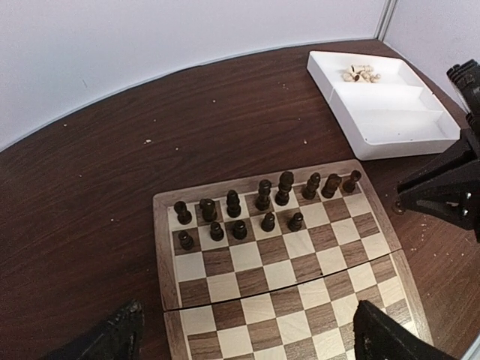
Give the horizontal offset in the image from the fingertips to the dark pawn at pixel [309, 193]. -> 2.8 in right
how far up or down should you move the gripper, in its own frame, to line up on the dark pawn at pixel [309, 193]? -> 1.7 in down
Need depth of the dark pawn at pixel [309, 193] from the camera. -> about 11.7 in
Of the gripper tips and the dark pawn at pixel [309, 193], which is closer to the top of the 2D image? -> the dark pawn at pixel [309, 193]
